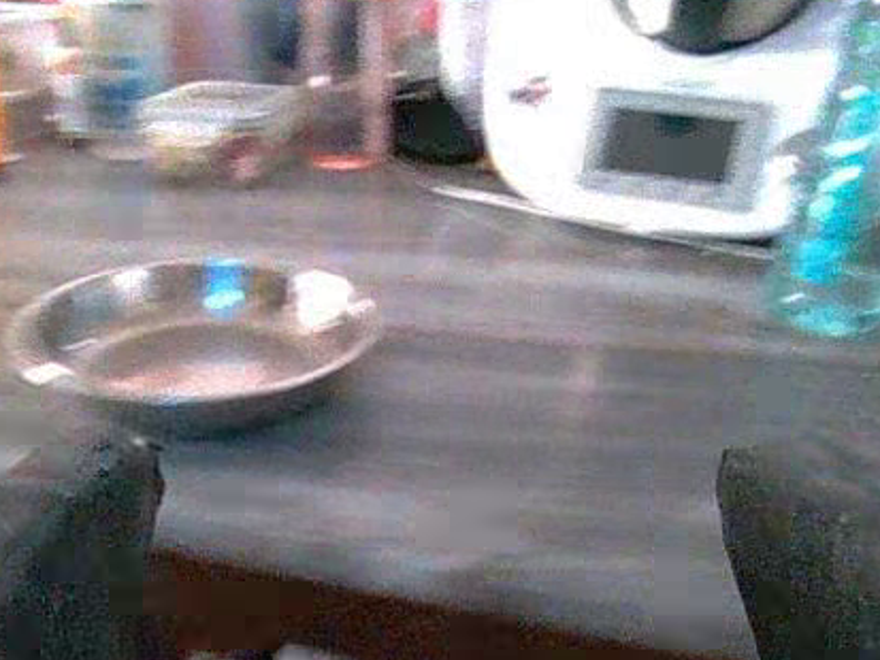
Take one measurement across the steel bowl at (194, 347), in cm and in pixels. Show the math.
Actual span ~ 15.0 cm
Edges: (10, 356), (376, 340)
Span in pixels = sqrt((376 - 10)**2 + (356 - 340)**2) = 366 px
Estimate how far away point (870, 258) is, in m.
0.45
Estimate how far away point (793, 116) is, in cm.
56.7
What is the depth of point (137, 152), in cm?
74.7
